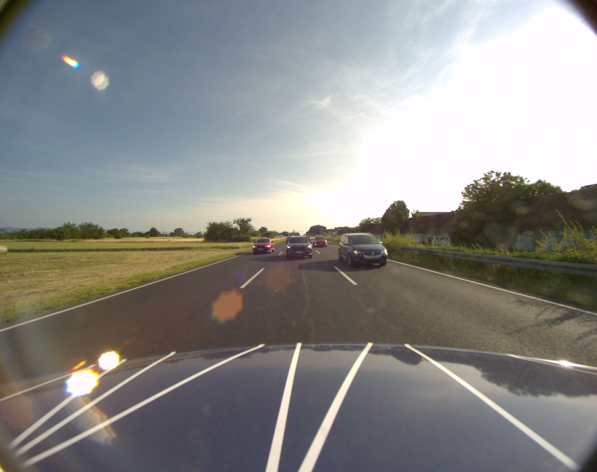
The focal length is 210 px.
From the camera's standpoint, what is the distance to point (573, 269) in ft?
17.1

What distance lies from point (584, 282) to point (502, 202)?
28.8 metres

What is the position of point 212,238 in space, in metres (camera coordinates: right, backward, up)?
(-30.17, -72.14, -0.03)

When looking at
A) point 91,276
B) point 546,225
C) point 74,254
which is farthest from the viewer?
point 74,254

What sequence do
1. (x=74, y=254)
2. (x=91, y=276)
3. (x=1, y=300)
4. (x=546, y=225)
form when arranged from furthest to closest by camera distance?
1. (x=74, y=254)
2. (x=546, y=225)
3. (x=91, y=276)
4. (x=1, y=300)

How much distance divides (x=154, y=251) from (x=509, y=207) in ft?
167

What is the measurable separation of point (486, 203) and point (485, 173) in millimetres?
6140

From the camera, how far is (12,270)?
16.2 metres

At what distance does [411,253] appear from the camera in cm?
1366

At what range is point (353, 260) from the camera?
1156 centimetres

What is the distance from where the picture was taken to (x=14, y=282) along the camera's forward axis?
39.3 feet

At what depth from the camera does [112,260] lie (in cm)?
2317

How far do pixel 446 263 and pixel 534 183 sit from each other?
105ft

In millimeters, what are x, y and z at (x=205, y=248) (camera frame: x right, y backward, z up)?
(-17009, -37918, -1837)

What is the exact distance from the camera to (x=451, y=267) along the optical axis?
29.8 feet

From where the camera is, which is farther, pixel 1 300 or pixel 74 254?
pixel 74 254

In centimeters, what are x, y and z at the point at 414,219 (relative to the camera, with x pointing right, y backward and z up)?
(2979, -5464, 491)

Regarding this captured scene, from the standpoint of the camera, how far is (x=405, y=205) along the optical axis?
5667cm

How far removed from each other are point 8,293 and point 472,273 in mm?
19534

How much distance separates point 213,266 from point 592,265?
14630mm

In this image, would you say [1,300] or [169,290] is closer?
[169,290]

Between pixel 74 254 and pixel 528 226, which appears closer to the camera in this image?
pixel 528 226

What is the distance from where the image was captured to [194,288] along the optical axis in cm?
732
